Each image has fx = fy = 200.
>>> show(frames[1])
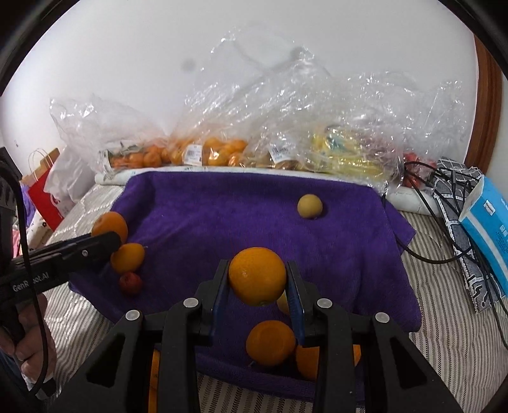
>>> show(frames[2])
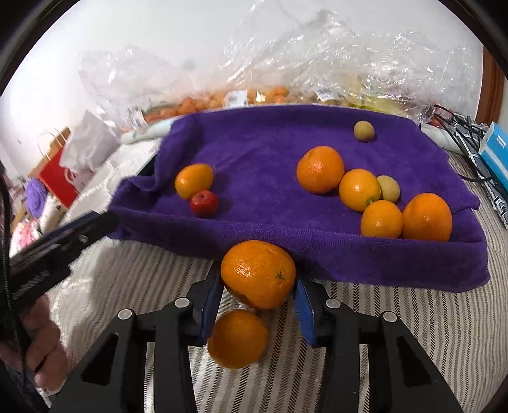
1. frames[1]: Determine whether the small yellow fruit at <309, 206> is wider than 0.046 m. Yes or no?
No.
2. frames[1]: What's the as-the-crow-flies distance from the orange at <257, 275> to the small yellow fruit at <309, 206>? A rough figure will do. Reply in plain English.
Best guess: 0.13 m.
